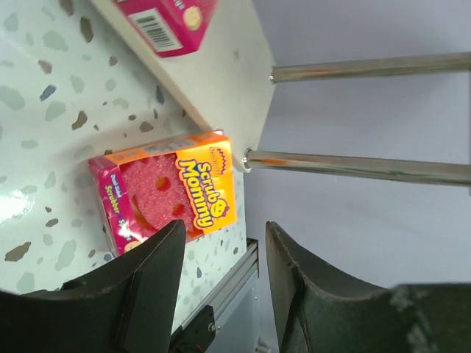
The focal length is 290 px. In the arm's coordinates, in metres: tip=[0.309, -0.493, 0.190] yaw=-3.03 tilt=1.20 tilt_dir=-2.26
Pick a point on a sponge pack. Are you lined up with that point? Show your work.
Sponge pack: at (151, 185)
Where the gripper would land if it went straight down: (35, 194)
Gap right in the picture ~ 0.072 m
Gap up in the picture ~ 0.001 m
Picture right, in the arm's axes = (cos(yaw), sin(yaw)) = (cos(-3.03), sin(-3.03)) = (-0.994, -0.111)
Picture up, in the arm's axes = (-sin(yaw), cos(yaw)) = (0.111, -0.994)
Move = gap right * picture right + gap up * picture up = 0.072 * (-0.994, -0.111) + 0.001 * (0.111, -0.994) = (-0.071, -0.009) m
Target = tip + move = (0.309, -0.493) + (-0.071, -0.009) = (0.238, -0.502) m
Length of the move = sqrt((-0.071)**2 + (-0.009)**2) = 0.072 m
Lined up (within 0.02 m)? 0.072 >= 0.02, so no
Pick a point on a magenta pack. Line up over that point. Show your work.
Magenta pack: at (172, 26)
Where the gripper would land if it went straight down: (35, 194)
Gap right in the picture ~ 0.049 m
Gap up in the picture ~ 0.127 m
Picture right, in the arm's axes = (cos(yaw), sin(yaw)) = (cos(-3.03), sin(-3.03)) = (-0.994, -0.111)
Picture up, in the arm's axes = (-sin(yaw), cos(yaw)) = (0.111, -0.994)
Move = gap right * picture right + gap up * picture up = 0.049 * (-0.994, -0.111) + 0.127 * (0.111, -0.994) = (-0.035, -0.132) m
Target = tip + move = (0.309, -0.493) + (-0.035, -0.132) = (0.274, -0.625) m
Length of the move = sqrt((-0.035)**2 + (-0.132)**2) = 0.137 m
Lined up before the move (within 0.02 m)? 0.137 >= 0.02, so no
